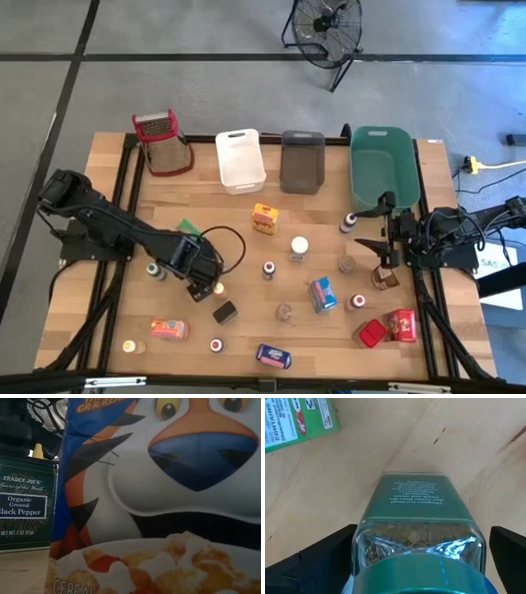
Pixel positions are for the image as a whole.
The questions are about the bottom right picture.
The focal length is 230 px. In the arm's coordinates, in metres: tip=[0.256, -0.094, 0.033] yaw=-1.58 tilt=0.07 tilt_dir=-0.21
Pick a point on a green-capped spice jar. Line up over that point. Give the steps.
Green-capped spice jar: at (418, 542)
Spot straight below the gripper: (416, 504)
Error right in the image ≈ -0.005 m
Error up in the image ≈ 0.014 m (measured parallel to the ground, though from here the point appears below the landing spot)
Image right, in the arm's axes = (cos(yaw), sin(yaw)) = (cos(-1.58), sin(-1.58)) = (-0.009, -1.000)
Image up, in the arm's axes = (-sin(yaw), cos(yaw)) = (1.000, -0.009)
Move = error right × image right + error up × image up = -0.005 × (-0.009, -1.000) + 0.014 × (1.000, -0.009) = (0.014, 0.005) m
Goal = tip + move = (0.256, -0.094) + (0.014, 0.005) = (0.270, -0.089) m
Distance to move = √(0.014² + 0.005²) = 0.015 m
Lined up already (within 0.02 m)? 0.015 < 0.02, so yes
